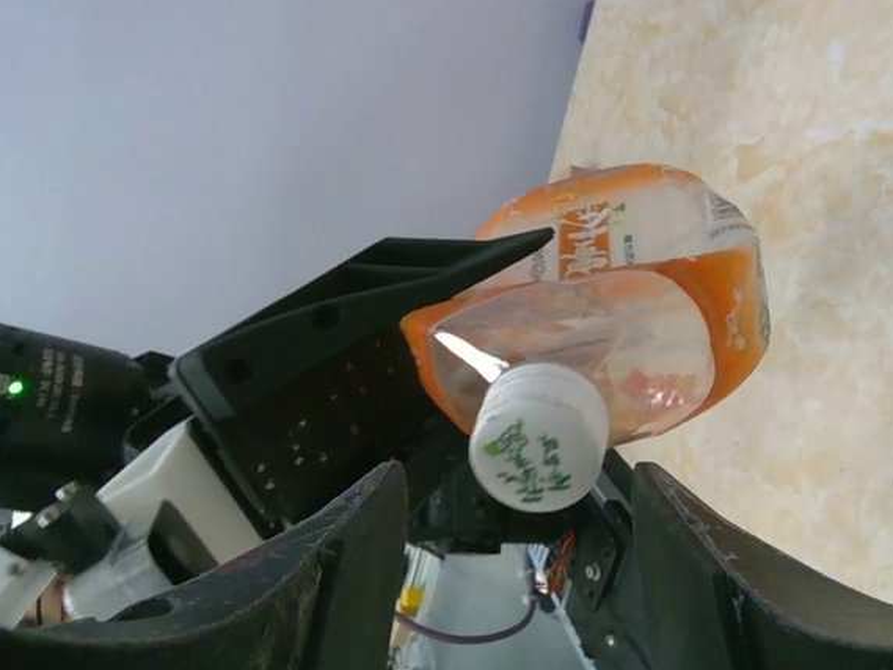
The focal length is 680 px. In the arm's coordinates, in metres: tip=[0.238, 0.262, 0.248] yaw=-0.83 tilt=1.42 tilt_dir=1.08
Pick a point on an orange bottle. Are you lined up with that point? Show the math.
Orange bottle: at (605, 339)
Where the gripper would land, going straight down: (520, 470)
Offset right in the image ~ -0.010 m (as if seen from straight overhead; perspective puts the point's pixel right of the landing spot)
Offset up in the image ~ 0.039 m
Image right, in the arm's axes = (cos(yaw), sin(yaw)) = (cos(-0.83), sin(-0.83)) = (0.675, -0.738)
Image up, in the arm's axes = (-sin(yaw), cos(yaw)) = (0.738, 0.675)
Move = offset right * image right + offset up * image up = -0.010 * (0.675, -0.738) + 0.039 * (0.738, 0.675) = (0.022, 0.034) m
Goal = tip + move = (0.238, 0.262) + (0.022, 0.034) = (0.260, 0.296) m
Distance to move = sqrt(0.022**2 + 0.034**2) = 0.040 m
Lined up (within 0.02 m)? 0.040 >= 0.02, so no
